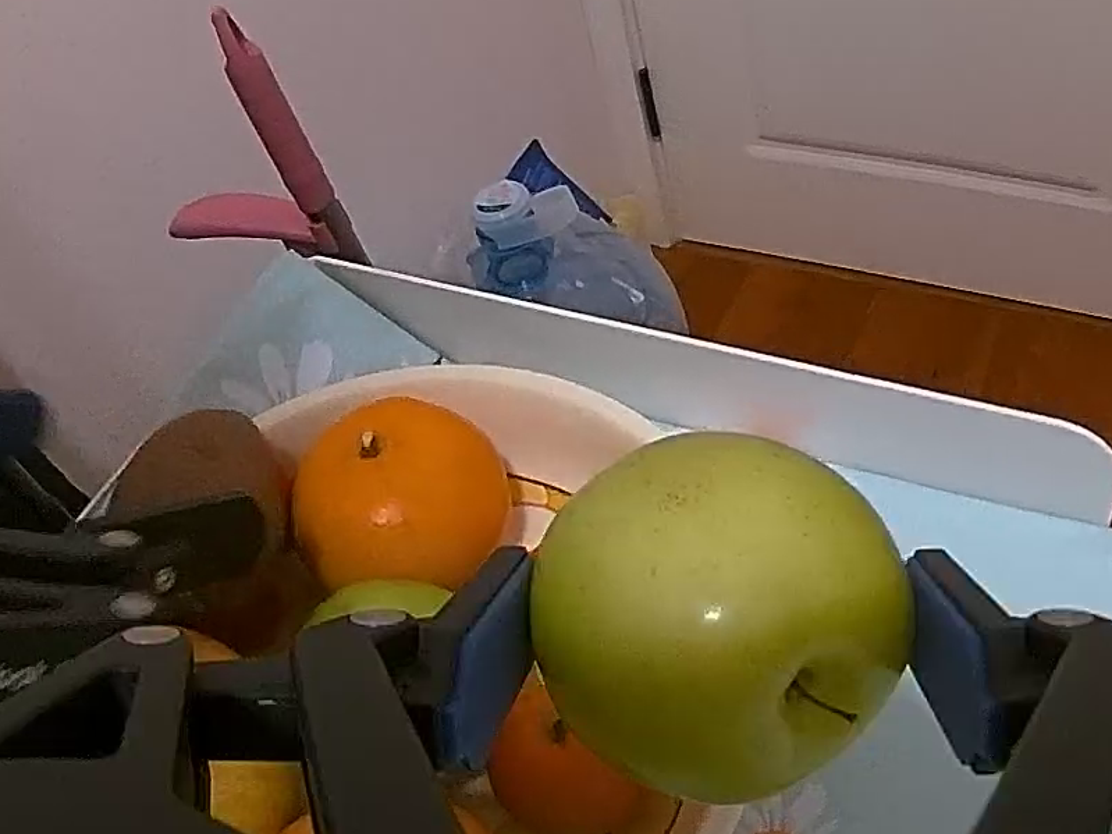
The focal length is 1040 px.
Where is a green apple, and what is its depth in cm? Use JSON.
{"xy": [717, 595], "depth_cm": 11.5}
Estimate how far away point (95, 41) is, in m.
0.684
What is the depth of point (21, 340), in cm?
67.4
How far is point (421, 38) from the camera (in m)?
1.048
